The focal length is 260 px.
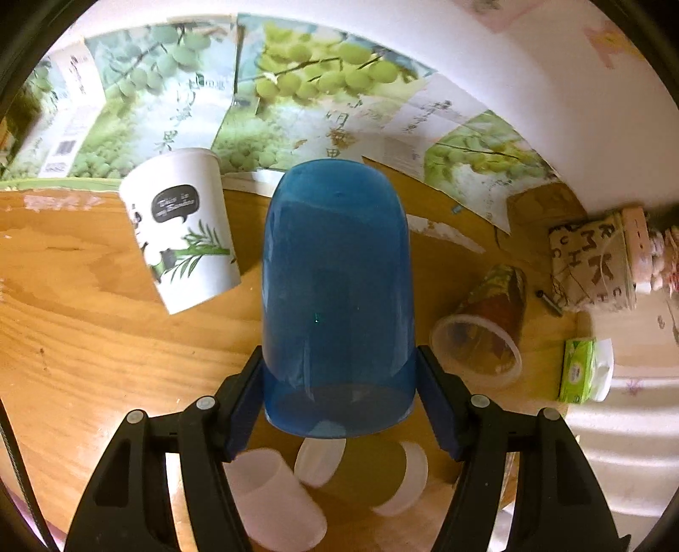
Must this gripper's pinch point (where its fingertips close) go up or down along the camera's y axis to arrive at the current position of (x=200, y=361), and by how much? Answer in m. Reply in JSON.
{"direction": "down", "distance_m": 0.022}

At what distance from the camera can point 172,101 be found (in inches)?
6.40

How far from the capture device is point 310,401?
7.9cm

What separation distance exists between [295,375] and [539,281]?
41.8 cm

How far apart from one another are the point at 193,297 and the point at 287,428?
0.281 feet

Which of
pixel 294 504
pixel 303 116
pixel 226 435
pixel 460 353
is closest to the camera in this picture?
pixel 226 435

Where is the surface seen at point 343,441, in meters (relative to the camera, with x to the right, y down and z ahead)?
(0.002, 0.104, 0.149)

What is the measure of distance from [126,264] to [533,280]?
1.611ft

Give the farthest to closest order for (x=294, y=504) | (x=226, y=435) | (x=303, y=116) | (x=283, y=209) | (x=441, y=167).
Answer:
(x=441, y=167) → (x=303, y=116) → (x=294, y=504) → (x=283, y=209) → (x=226, y=435)

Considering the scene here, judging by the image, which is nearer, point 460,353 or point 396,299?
point 396,299

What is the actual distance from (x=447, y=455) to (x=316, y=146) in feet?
1.160

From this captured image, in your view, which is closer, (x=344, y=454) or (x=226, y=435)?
(x=226, y=435)

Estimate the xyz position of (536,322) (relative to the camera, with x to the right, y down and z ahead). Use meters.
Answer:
(0.304, 0.060, 0.317)

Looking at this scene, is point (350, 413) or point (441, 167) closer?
point (350, 413)

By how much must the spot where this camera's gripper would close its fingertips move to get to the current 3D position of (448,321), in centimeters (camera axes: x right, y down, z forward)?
(8.8, -0.4, 6.6)

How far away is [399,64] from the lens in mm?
142

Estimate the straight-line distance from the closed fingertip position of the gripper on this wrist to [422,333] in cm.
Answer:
12.9

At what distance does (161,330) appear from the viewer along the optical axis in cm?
15.5

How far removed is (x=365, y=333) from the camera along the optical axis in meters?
0.082

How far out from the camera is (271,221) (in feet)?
0.297

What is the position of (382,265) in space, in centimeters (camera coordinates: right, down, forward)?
(1.4, -0.6, 8.6)

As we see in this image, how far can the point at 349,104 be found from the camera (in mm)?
195

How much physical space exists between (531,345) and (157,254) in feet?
1.467

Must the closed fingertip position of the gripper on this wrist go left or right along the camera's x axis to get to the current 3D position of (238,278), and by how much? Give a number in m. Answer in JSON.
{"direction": "left", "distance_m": 0.060}

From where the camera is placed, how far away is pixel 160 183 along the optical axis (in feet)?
0.347

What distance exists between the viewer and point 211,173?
0.128 m

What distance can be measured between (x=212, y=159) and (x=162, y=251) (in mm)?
62
